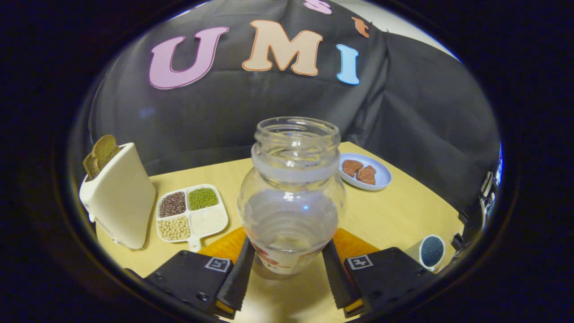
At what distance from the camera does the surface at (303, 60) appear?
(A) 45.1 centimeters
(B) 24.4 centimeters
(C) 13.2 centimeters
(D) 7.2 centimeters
(A)
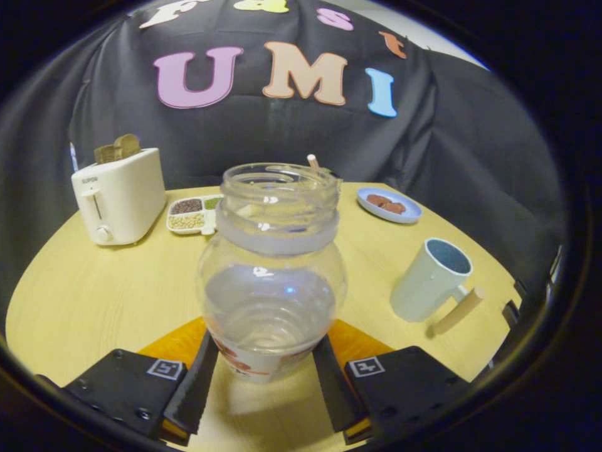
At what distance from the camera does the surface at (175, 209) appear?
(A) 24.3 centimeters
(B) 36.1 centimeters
(B)
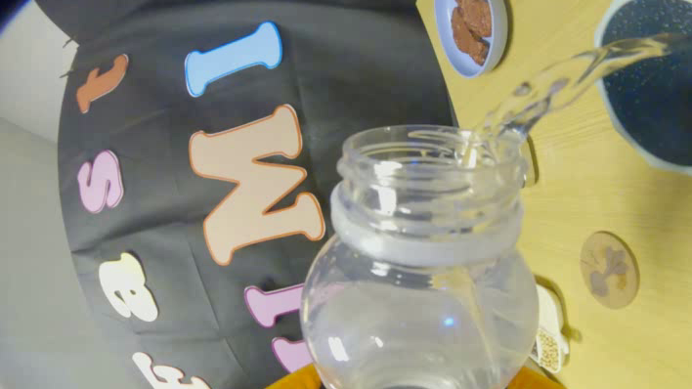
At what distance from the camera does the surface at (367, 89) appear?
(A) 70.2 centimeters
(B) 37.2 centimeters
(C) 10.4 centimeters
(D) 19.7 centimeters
(A)
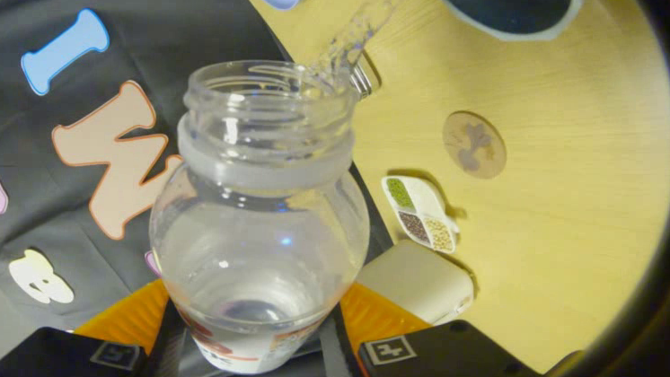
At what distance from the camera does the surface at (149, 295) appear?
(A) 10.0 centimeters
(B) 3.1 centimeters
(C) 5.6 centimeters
(A)
